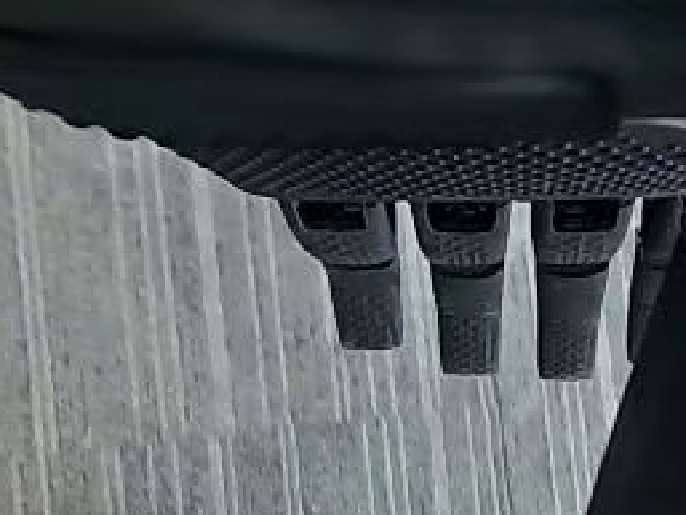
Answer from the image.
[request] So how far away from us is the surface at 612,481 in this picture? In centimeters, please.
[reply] 8 centimeters
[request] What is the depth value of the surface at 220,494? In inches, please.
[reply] 21 inches
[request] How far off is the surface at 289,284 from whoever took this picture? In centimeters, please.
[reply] 56 centimeters
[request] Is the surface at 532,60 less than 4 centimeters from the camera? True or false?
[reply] false
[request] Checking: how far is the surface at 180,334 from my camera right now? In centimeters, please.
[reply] 56 centimeters
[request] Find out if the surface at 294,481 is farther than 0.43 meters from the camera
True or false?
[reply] true
